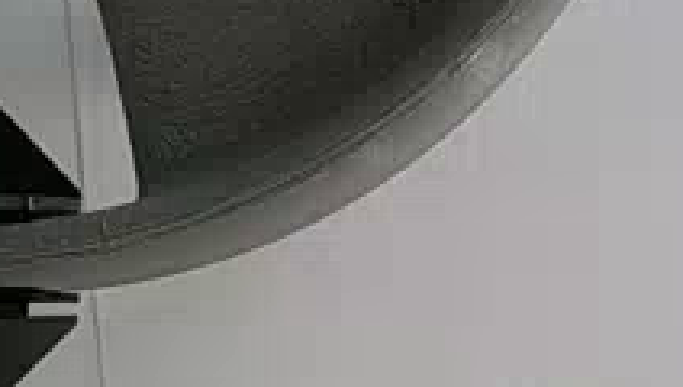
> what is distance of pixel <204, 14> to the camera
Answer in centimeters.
15.3 centimetres
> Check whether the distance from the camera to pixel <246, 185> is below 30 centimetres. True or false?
true
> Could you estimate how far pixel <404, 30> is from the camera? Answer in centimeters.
14.9 centimetres
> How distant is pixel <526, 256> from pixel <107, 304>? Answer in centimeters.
24.4 centimetres
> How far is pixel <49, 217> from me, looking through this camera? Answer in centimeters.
14.2 centimetres
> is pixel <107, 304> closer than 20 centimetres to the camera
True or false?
false
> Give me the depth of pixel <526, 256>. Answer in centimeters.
40.3 centimetres
